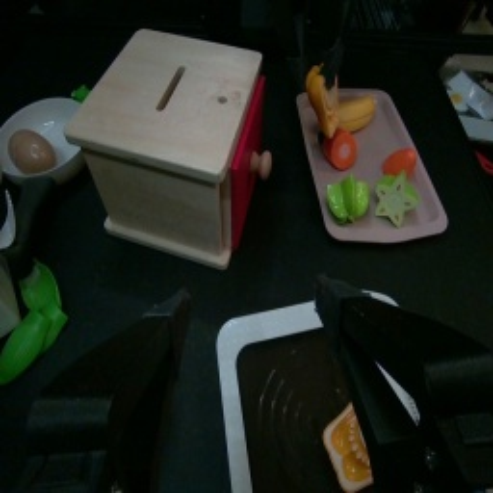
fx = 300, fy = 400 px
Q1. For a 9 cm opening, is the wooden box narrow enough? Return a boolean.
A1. false

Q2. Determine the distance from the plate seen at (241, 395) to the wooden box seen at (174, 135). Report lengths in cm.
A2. Roughly 18.8 cm.

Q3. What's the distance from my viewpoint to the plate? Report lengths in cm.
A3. Around 27.9 cm.

